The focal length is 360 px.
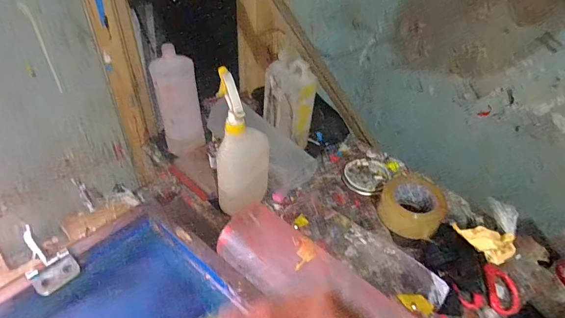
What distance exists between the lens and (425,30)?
3.147ft

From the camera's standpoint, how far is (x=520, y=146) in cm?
92.9

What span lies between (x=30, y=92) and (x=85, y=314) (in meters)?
0.38

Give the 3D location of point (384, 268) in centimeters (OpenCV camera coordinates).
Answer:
(17.3, 18.6, 61.1)

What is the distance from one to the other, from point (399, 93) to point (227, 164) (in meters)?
0.71

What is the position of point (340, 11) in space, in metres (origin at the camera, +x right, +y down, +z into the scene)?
(0.174, -0.448, 1.089)

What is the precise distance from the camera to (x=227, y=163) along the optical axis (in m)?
0.59

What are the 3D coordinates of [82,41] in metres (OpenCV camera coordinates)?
(-0.350, -0.205, 0.630)

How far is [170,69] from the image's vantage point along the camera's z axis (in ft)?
2.23

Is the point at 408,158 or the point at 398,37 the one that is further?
the point at 408,158

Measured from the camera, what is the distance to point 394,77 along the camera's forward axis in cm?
109.4

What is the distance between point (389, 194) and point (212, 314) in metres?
0.38

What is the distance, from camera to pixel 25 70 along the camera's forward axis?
1.925ft

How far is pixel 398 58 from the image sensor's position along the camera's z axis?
1.05 m

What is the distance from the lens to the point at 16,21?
0.55 m

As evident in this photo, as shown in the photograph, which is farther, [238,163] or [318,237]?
[318,237]

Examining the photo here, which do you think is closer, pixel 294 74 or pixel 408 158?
pixel 294 74

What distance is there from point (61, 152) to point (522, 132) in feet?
3.47

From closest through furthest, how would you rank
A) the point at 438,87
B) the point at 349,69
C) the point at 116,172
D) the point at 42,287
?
1. the point at 42,287
2. the point at 116,172
3. the point at 438,87
4. the point at 349,69

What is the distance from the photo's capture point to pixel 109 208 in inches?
25.31

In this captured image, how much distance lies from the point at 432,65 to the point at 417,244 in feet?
1.86

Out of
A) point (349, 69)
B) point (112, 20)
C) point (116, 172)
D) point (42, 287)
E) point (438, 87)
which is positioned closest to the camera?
point (42, 287)

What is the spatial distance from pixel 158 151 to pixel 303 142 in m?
0.33
